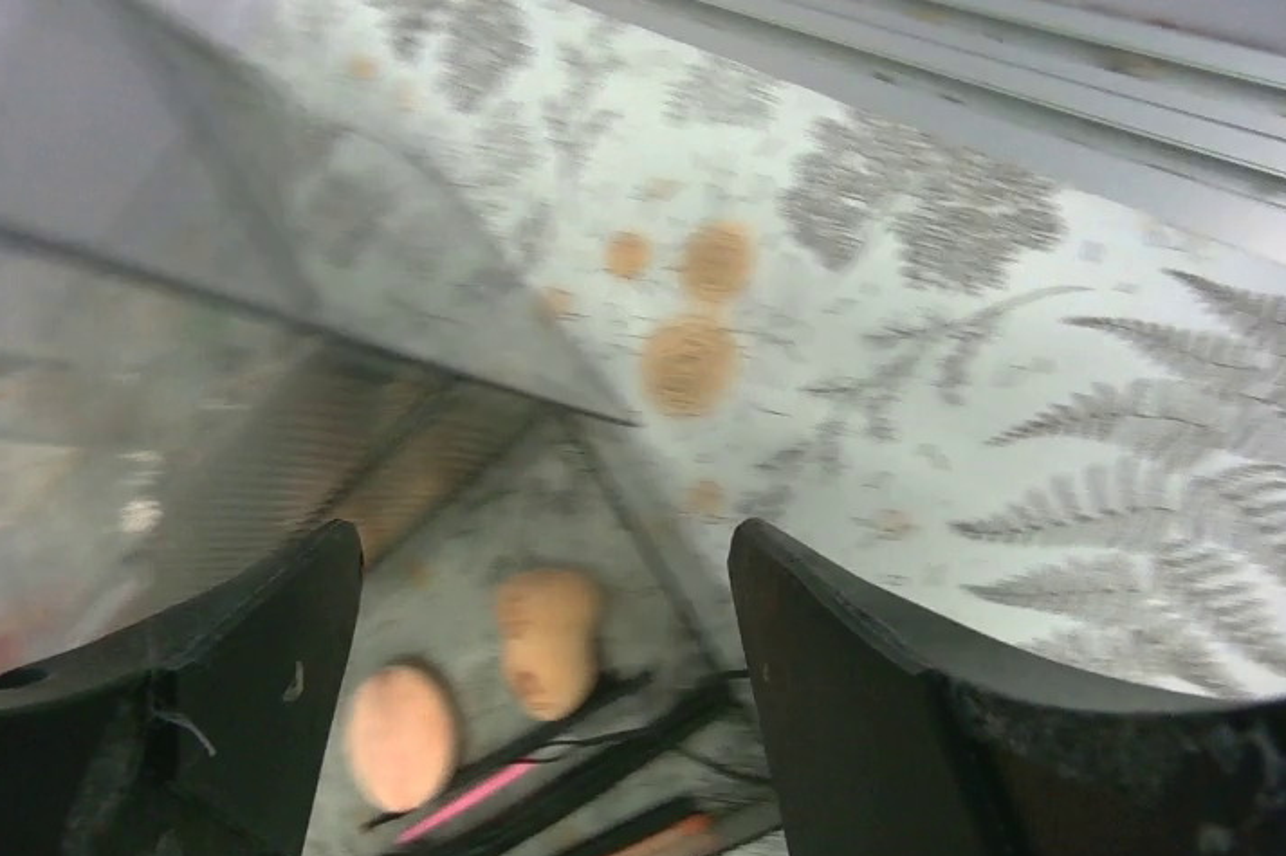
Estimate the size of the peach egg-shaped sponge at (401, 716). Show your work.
Physical span ≈ 6.0 cm
Edge pixels: (401, 664), (401, 811)
Span in the image = 811 − 664 = 147 px
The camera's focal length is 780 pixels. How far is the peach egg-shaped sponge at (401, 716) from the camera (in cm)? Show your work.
Distance from the camera = focal length × physical span ÷ span in the image = 780 × 6.0 ÷ 147 = 31.8 cm
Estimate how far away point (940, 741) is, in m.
0.071
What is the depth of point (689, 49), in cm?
31.7
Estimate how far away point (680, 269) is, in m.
0.307
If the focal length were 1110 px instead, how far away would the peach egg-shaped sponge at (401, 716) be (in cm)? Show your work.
Distance from the camera = focal length × physical span ÷ span in the image = 1110 × 6.0 ÷ 147 = 45.3 cm
